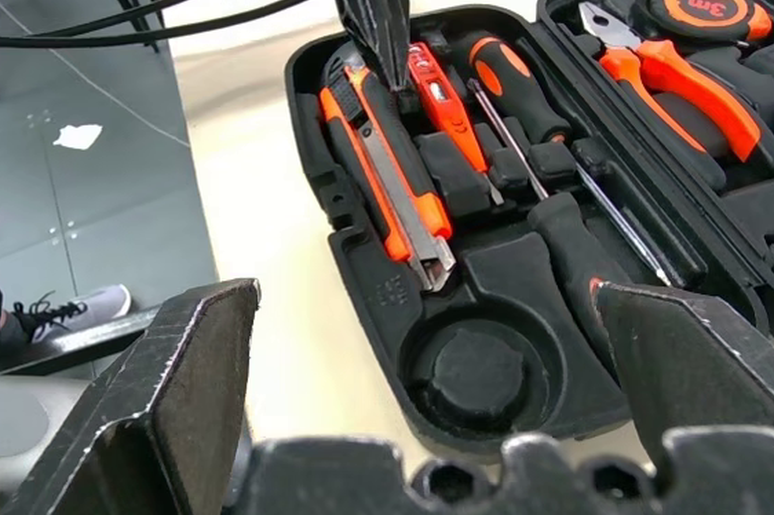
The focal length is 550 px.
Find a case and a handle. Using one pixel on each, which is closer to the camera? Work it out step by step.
Case: at (488, 358), depth ≈ 19.6 cm
Handle: at (503, 73), depth ≈ 28.1 cm
Depths: 19.6 < 28.1
Closer: case
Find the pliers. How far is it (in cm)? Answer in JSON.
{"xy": [638, 64], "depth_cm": 27.3}
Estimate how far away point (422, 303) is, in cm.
20.8
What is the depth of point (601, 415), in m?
0.179
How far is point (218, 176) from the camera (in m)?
0.279
